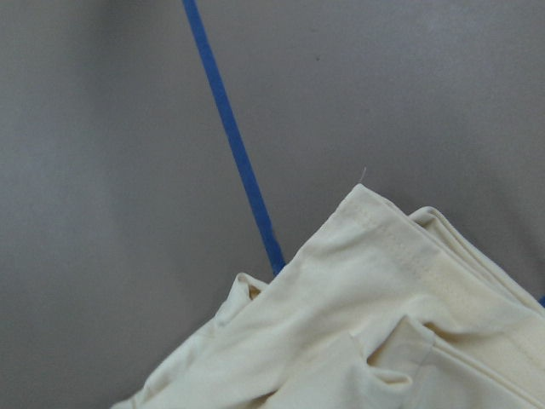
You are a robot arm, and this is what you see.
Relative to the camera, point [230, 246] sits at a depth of 26.9cm.
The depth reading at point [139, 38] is 31.7cm.
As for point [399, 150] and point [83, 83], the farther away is point [83, 83].
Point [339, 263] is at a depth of 23.6cm.
